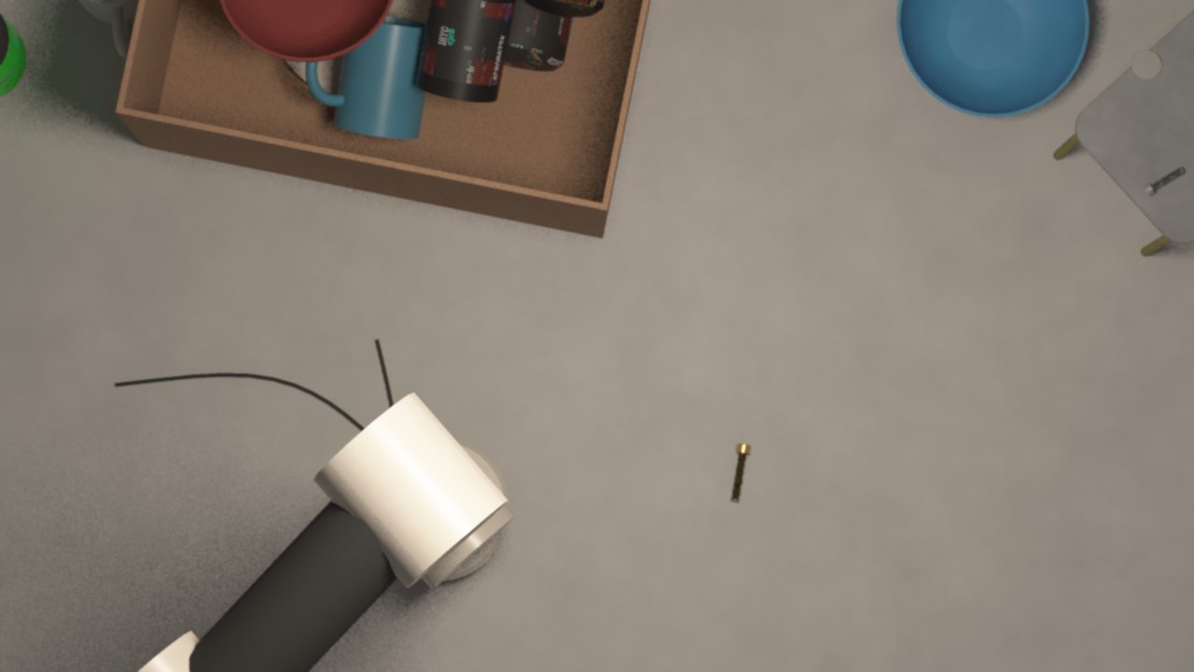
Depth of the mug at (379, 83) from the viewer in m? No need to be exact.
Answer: roughly 3.1 metres
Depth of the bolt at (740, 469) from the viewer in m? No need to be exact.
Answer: roughly 3.1 metres
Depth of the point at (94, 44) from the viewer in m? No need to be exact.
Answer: roughly 3.2 metres
